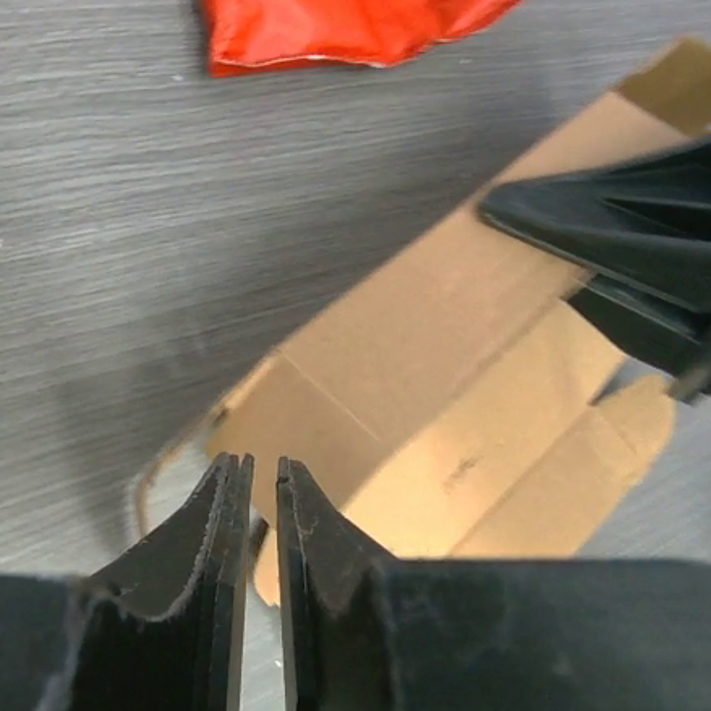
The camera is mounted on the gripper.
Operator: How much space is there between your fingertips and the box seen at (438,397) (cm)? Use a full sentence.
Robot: The box seen at (438,397) sits 6.2 cm from the gripper's fingertips.
